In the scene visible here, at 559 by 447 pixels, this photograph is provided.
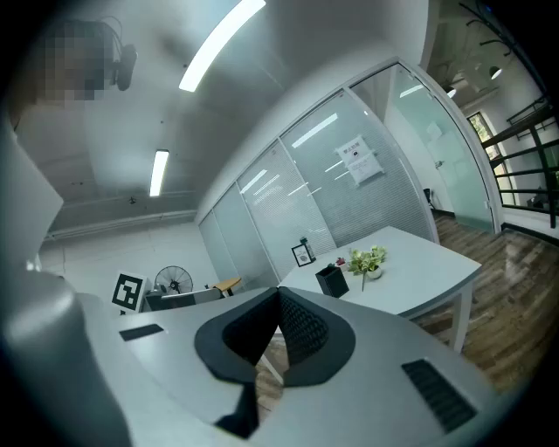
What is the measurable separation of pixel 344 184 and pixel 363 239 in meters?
0.66

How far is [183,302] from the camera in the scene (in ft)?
0.52

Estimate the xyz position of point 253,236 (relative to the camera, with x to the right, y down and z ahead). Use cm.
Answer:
(-46.0, 24.6, 228.8)

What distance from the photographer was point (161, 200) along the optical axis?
118.45 inches

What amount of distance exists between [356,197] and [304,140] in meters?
0.97

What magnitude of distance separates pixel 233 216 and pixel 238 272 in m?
1.23

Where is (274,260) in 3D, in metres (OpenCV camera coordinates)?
(-0.084, 0.625, 2.096)

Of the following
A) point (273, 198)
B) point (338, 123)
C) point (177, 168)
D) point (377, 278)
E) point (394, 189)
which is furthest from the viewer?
point (177, 168)

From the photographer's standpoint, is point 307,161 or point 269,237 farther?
point 269,237

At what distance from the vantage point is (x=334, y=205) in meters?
1.47

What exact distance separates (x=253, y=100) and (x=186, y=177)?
252.9cm

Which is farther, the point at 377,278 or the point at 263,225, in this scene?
the point at 263,225

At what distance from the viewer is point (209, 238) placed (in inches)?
129.22

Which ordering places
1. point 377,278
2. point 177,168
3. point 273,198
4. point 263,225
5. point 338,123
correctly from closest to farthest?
point 377,278 < point 338,123 < point 273,198 < point 263,225 < point 177,168

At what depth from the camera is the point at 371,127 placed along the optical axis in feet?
3.53

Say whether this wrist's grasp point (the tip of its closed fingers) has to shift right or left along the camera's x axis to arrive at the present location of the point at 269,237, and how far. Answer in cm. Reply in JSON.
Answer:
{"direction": "left", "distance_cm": 15.9}

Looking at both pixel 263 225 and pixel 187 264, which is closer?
pixel 263 225

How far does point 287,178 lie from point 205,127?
2.14 meters

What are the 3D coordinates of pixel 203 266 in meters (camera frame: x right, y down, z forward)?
(-2.094, 1.230, 3.254)

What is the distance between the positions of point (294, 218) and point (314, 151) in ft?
2.97

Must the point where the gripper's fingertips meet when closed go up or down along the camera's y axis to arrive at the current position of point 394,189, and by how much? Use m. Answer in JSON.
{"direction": "up", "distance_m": 0.384}

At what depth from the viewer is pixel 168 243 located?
2909 millimetres

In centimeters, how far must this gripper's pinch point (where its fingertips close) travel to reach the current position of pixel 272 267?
213.2

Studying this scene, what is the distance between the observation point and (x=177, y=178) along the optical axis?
2.86 meters

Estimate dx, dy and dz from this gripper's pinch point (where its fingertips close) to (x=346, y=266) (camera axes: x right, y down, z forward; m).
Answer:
(0.391, 0.205, 0.590)

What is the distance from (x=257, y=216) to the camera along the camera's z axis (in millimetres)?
2170

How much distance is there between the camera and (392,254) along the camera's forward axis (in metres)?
0.56
